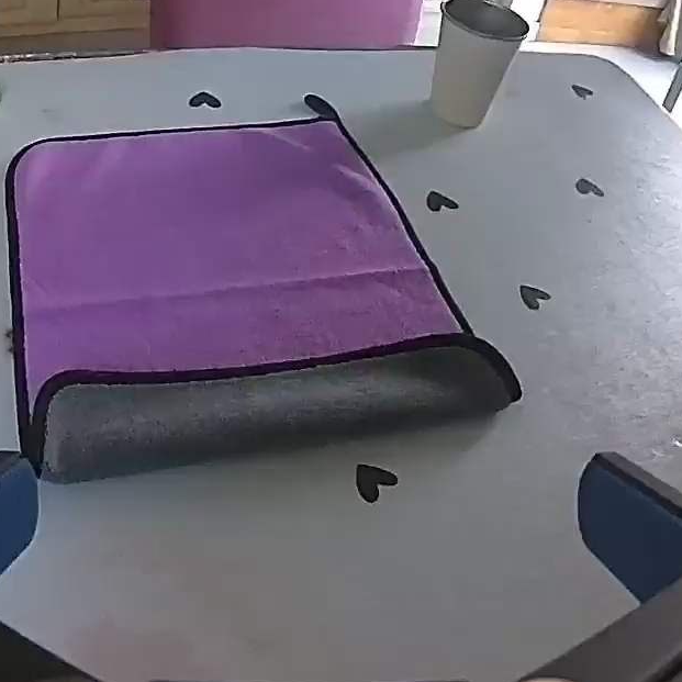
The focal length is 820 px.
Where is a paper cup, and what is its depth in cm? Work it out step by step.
Pixel: (483, 34)
Opposite edges: (437, 45), (502, 79)
Size in pixels = √((502 − 437)² + (79 − 45)²) = 73 px
True size ≈ 6.7 cm
Depth = focal length × true size / size in pixels = 820 × 6.7 / 73 = 75.3 cm
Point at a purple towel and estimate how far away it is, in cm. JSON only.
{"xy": [185, 272], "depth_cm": 54.9}
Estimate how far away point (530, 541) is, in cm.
44.0
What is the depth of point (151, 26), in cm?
206.7
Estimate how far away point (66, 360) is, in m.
0.477
